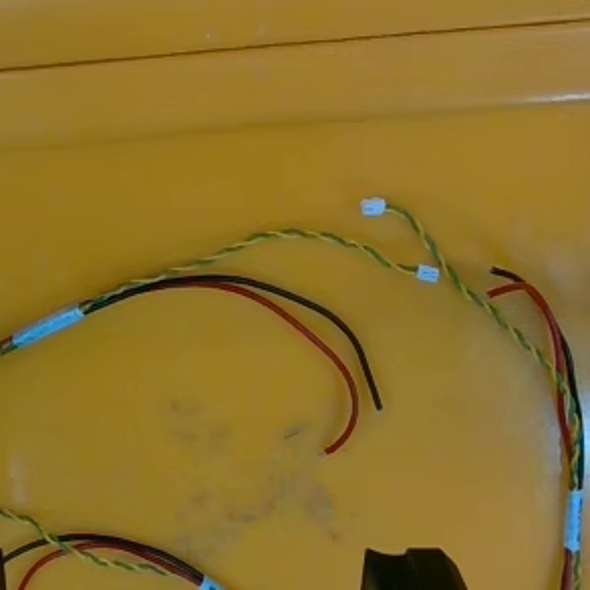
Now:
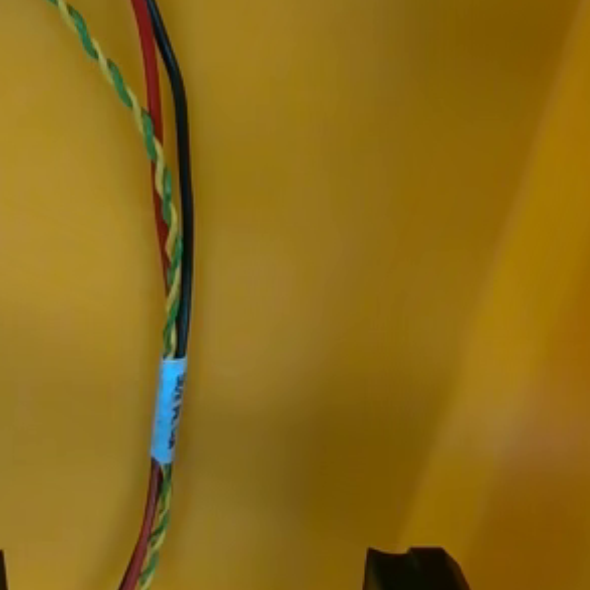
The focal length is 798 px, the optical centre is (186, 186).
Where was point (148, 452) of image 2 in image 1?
[561, 545]
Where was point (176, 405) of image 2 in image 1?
[579, 516]
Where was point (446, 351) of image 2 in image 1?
out of view
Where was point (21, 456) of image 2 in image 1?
[487, 559]
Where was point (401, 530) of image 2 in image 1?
out of view
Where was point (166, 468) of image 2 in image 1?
[575, 554]
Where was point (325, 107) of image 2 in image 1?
out of view
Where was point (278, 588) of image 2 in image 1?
out of view
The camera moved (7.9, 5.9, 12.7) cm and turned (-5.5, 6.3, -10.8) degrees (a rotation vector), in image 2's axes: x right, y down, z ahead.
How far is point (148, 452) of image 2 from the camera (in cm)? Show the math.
Match in image 1: (561, 545)
Lens distortion: small
With the camera's turn undone = (561, 545) rotated by (5.5, -6.3, 10.8) degrees = (387, 495)
Shift in x = 387 − 148 = 239 px
Pixels from centre = 387 − 186 = 201 px
Depth = (focal length × move right − pixels from centre × move ahead) ÷ shift = (798 × 7.9 − 201 × 12.7) ÷ 239 = (6304.2 − 2552.7) ÷ 239 = 3751.5 ÷ 239 = 15.7 cm
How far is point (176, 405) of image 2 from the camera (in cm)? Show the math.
Match in image 1: (579, 516)
Lens distortion: small
With the camera's turn undone = (579, 516) rotated by (5.5, -6.3, 10.8) degrees = (408, 472)
Shift in x = 408 − 176 = 232 px
Pixels from centre = 408 − 186 = 222 px
Depth = (focal length × move right − pixels from centre × move ahead) ÷ shift = (798 × 7.9 − 222 × 12.7) ÷ 232 = (6304.2 − 2819.4) ÷ 232 = 3484.8 ÷ 232 = 15.0 cm
